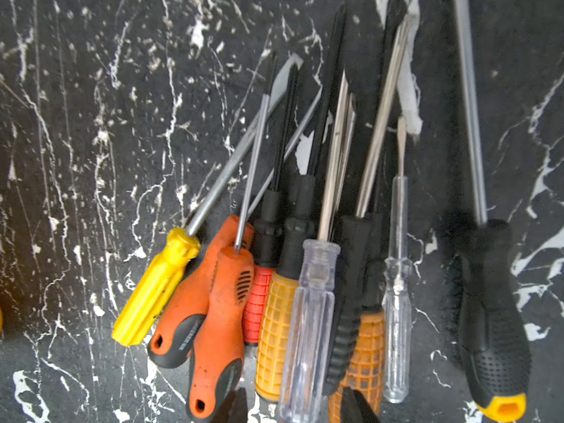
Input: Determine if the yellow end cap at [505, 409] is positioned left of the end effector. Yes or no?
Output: No
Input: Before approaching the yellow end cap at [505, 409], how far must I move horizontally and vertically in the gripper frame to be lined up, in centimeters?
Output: 9.4 centimeters to the right and 3.1 centimeters down
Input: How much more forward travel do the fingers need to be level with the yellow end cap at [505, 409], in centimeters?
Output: About 2.1 centimeters
